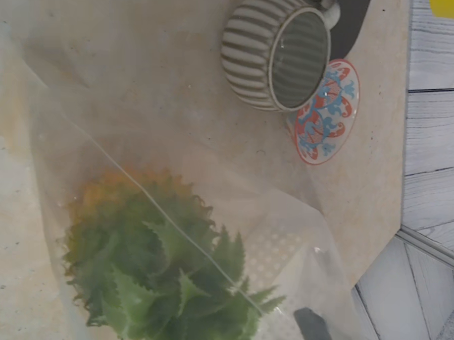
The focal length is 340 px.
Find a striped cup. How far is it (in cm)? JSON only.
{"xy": [290, 55], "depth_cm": 33.1}
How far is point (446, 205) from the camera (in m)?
0.82
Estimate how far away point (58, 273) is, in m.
0.31
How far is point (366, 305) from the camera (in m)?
0.89
